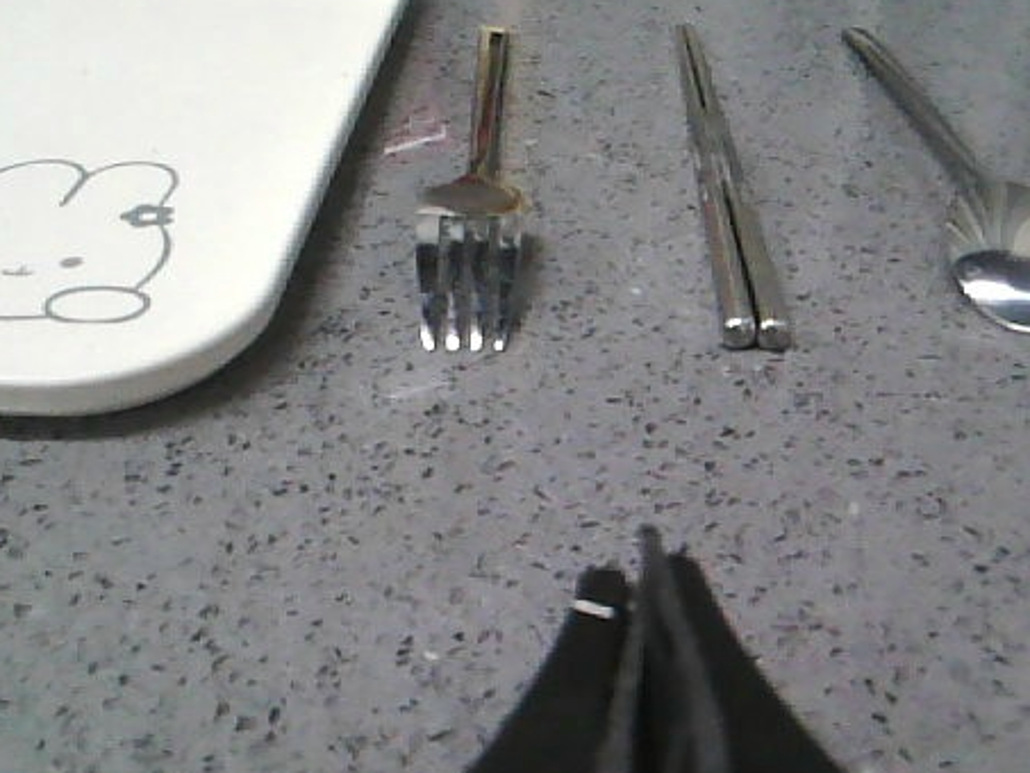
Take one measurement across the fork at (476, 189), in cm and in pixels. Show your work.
Actual size ≈ 2.0 cm
Endpoints: (428, 189), (517, 189)
Size in the image = 517 - 428 = 89 px
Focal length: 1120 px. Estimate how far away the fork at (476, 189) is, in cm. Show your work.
Distance from the camera = focal length × actual size / size in the image = 1120 × 2.0 / 89 = 25.2 cm
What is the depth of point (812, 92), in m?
0.352
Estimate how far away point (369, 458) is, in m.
0.203
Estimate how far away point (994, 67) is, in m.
0.378
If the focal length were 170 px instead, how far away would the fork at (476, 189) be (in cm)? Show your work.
Distance from the camera = focal length × actual size / size in the image = 170 × 2.0 / 89 = 3.8 cm
